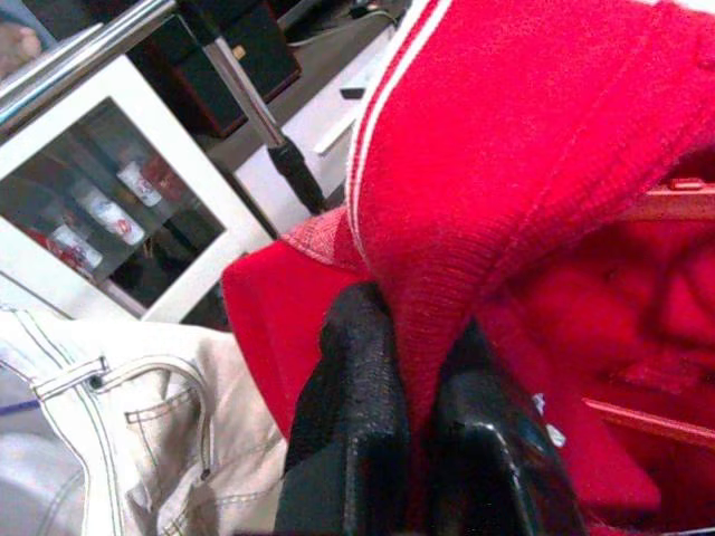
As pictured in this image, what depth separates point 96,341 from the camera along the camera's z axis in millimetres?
270

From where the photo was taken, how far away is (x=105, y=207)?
0.745m

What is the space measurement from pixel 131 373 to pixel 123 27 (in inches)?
8.87

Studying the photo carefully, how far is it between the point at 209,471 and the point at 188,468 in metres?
0.016

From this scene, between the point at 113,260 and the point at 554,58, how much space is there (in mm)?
832

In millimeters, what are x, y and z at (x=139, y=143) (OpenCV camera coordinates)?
(-359, -212, 731)

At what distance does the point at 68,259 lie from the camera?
708 mm

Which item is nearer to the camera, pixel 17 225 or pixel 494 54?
pixel 494 54

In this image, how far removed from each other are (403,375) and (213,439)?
28.1cm

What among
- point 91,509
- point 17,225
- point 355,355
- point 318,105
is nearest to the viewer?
point 355,355

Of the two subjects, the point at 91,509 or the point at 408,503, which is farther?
the point at 91,509

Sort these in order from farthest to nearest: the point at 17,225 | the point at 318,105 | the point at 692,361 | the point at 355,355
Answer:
1. the point at 318,105
2. the point at 17,225
3. the point at 692,361
4. the point at 355,355

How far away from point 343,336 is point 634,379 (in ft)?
0.377

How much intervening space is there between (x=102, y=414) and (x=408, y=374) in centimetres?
25.6

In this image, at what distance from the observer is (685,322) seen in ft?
0.427

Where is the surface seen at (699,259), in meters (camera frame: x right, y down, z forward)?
(0.097, -0.004, 0.124)

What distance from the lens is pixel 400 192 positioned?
2.63 inches

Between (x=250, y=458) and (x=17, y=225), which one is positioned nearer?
(x=250, y=458)

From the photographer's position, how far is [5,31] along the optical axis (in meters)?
0.786

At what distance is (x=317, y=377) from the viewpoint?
0.064m

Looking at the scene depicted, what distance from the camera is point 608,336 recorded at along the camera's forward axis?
0.450 ft

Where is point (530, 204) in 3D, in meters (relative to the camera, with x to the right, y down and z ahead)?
(0.022, -0.009, 0.057)

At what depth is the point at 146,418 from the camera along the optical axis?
0.262 m
